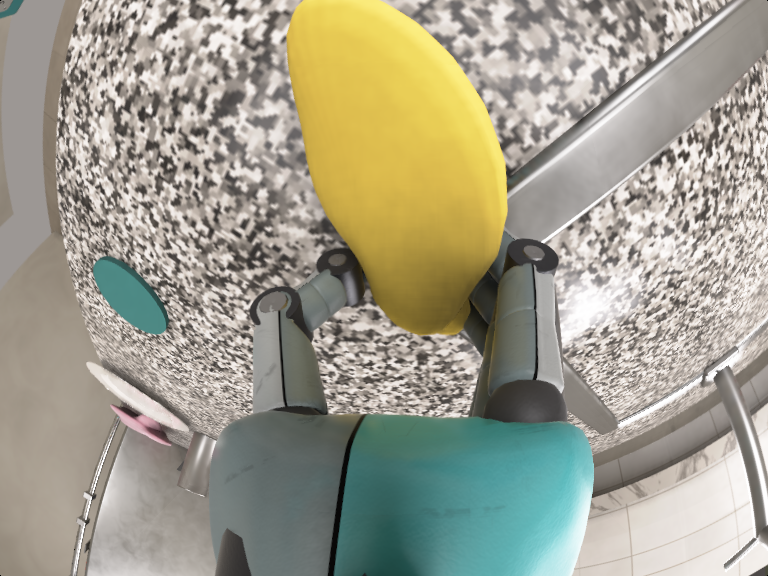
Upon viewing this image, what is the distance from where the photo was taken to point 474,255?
2.57 inches

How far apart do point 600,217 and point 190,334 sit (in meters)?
0.299

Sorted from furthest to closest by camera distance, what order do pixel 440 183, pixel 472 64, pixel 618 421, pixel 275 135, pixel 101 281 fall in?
pixel 618 421 → pixel 101 281 → pixel 275 135 → pixel 472 64 → pixel 440 183

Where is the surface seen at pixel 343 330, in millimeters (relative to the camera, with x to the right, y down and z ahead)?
(-26, 27, 181)

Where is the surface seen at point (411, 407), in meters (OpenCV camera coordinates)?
(0.026, 0.113, 0.256)

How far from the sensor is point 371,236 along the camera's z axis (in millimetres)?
81

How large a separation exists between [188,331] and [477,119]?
254 mm

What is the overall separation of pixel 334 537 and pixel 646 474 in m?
1.108

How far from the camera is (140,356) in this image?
10.46 inches

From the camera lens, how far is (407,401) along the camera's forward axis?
24.7 cm

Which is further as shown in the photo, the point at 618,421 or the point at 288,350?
the point at 618,421

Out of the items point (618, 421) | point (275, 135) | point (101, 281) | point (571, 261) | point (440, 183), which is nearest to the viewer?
point (440, 183)

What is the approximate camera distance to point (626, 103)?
2.70 inches

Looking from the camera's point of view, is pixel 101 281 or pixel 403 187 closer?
pixel 403 187

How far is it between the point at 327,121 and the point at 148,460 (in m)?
1.244

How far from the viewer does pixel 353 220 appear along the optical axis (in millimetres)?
82

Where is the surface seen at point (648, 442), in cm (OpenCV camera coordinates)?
(97.7, 57.1, 63.3)

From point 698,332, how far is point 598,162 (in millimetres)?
257

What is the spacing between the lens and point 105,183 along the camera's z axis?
11.1cm

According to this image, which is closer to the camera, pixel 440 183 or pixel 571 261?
pixel 440 183

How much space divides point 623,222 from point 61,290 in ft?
8.894

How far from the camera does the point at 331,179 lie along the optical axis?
0.255 ft

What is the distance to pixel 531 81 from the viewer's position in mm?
77
